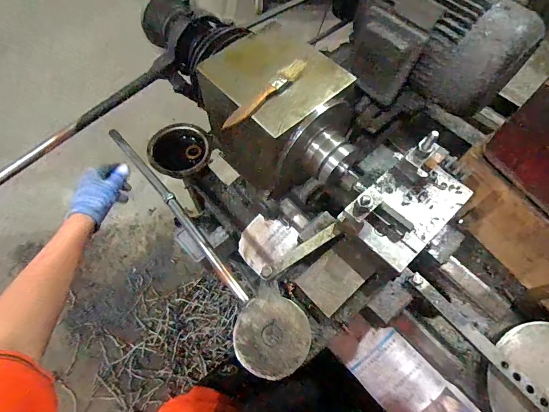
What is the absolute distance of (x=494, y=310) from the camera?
48.6 cm

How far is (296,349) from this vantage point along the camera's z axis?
41.6 centimetres

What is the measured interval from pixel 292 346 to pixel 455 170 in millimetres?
377

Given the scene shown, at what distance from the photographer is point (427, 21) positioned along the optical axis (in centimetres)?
56.7

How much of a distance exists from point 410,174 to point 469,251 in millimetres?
279

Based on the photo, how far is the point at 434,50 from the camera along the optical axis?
1.818 ft

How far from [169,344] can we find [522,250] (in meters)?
1.12

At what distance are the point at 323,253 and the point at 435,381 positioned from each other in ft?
0.89

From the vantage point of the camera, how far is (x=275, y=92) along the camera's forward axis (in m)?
0.43

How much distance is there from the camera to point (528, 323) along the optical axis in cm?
45.3

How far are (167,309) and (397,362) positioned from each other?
0.97 meters

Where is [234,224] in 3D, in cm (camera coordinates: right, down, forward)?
(-9.0, 4.1, 72.6)

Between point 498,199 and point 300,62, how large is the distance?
1.345 feet

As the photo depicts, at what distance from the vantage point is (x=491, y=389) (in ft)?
1.38

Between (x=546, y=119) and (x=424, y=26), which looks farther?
(x=424, y=26)

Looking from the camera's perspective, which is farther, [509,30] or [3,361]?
[509,30]

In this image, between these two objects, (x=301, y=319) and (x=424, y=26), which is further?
(x=424, y=26)

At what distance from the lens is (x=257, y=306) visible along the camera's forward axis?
0.44m

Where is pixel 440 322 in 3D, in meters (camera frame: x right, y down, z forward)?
(0.252, 0.177, 0.496)

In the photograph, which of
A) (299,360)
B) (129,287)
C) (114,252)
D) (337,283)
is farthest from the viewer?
(114,252)

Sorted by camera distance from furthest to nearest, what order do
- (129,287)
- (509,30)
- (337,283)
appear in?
(129,287)
(509,30)
(337,283)

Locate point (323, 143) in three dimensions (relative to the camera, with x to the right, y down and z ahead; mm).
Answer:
(69, -87, 456)

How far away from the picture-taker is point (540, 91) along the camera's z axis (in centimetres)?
43.3
